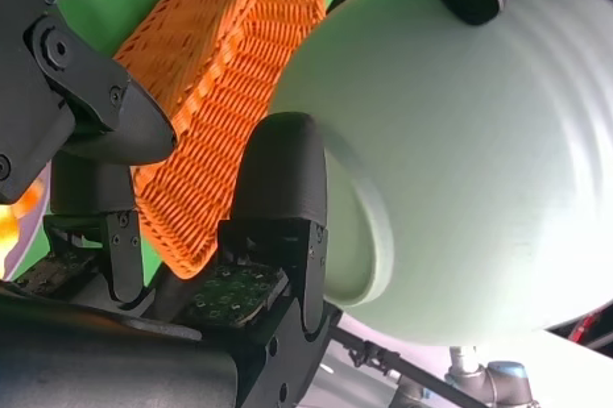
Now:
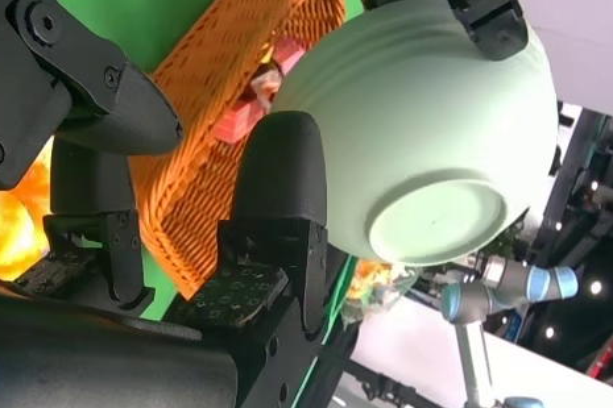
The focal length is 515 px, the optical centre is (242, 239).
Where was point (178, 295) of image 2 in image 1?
[163, 265]
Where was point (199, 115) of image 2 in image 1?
[176, 79]
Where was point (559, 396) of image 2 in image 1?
[541, 360]
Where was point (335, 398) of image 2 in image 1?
[323, 365]
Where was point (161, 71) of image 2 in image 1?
[138, 35]
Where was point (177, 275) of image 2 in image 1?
[157, 241]
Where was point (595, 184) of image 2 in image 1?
hidden
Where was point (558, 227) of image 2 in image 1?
hidden
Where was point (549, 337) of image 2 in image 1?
hidden
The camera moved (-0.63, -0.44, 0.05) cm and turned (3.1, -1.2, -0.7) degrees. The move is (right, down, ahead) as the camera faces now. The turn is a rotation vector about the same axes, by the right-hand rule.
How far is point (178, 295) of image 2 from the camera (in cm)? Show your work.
Match in image 1: (163, 265)
Lens distortion: small
Corrected for the turn = (163, 265) rotated by (-3.1, 1.2, 0.7) degrees = (173, 292)
Disparity in x = 173 - 178 = -5 px, too small to triangulate
Depth by eye ~ 56.9 cm
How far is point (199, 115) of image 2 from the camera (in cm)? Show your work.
Match in image 1: (176, 79)
Lens distortion: small
Corrected for the turn = (176, 79) rotated by (-3.1, 1.2, 0.7) degrees = (190, 109)
Disparity in x = 190 - 199 = -9 px, too small to triangulate
Depth by eye ~ 33.4 cm
